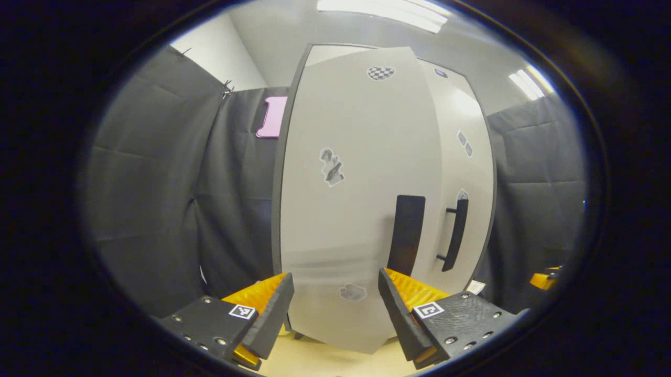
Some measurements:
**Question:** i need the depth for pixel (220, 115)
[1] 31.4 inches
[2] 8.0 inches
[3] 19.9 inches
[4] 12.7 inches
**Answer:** [1] 31.4 inches

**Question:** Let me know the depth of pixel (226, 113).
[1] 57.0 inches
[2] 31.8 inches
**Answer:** [2] 31.8 inches

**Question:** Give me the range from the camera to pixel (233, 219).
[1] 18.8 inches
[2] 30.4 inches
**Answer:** [2] 30.4 inches

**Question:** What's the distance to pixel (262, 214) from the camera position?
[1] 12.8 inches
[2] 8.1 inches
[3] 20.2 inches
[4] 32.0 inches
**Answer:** [4] 32.0 inches

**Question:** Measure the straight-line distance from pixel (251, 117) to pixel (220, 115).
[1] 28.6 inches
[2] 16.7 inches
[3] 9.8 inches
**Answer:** [3] 9.8 inches

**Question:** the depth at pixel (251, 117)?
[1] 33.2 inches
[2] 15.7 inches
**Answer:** [1] 33.2 inches

